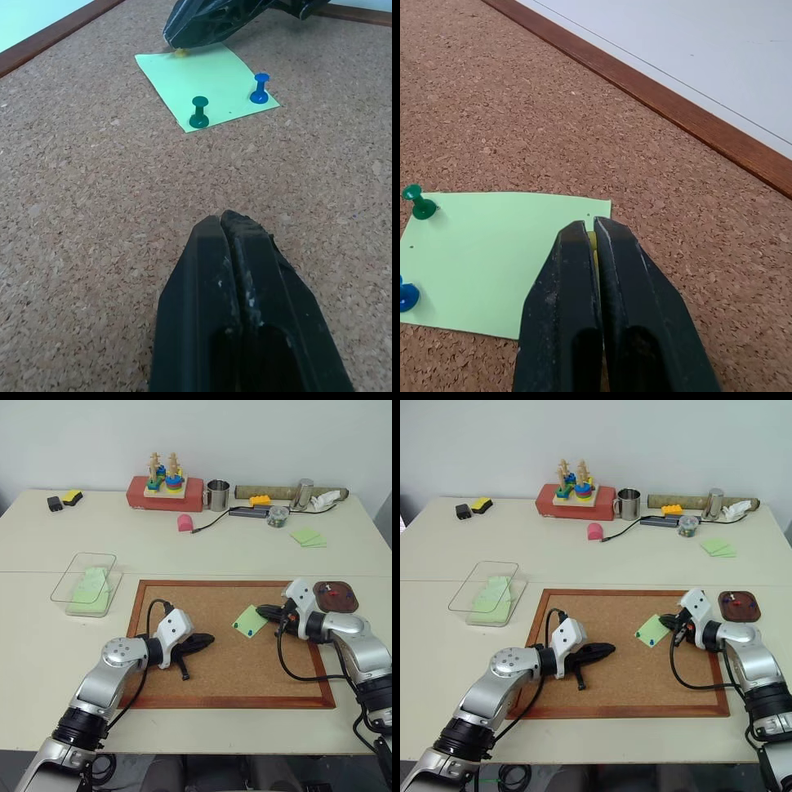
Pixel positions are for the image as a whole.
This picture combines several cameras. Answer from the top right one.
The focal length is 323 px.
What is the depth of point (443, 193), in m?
0.129
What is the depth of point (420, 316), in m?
0.099
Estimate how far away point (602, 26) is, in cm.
23.5
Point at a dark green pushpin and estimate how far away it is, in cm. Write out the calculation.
Location: (420, 204)
Edge pixels: (405, 187), (430, 217)
Apparent size = sqrt((430 - 405)^2 + (217 - 187)^2) = 39 px
True size: about 1.5 cm
Depth = focal length * true size / apparent size = 323 * 1.5 / 39 = 12.4 cm
